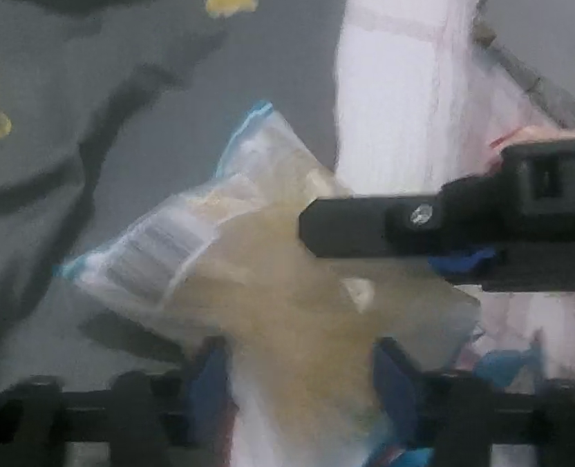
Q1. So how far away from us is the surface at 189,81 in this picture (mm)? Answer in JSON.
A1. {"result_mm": 272}

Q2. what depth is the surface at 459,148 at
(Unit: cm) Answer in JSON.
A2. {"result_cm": 31.9}

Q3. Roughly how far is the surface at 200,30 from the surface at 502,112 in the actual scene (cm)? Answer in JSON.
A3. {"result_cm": 31.2}

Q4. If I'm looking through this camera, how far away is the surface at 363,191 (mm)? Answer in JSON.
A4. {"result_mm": 251}

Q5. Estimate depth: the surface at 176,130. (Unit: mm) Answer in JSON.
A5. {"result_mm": 247}

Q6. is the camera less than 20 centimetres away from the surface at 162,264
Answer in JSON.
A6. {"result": true}

